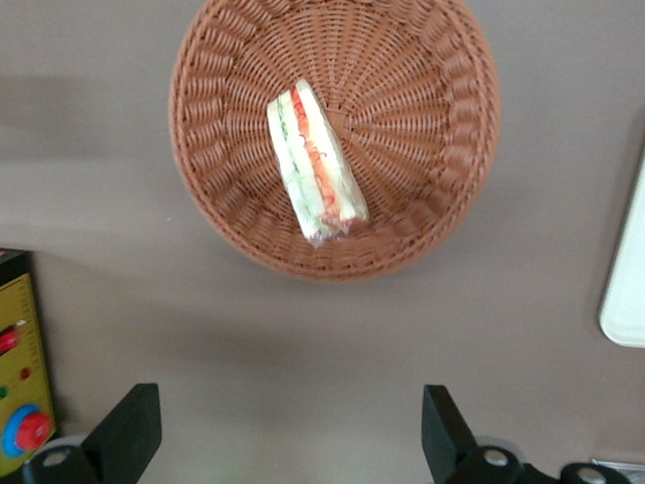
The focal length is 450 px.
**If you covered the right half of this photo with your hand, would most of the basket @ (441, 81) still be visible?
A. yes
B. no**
B. no

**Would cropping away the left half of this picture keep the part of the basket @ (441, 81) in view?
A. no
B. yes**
B. yes

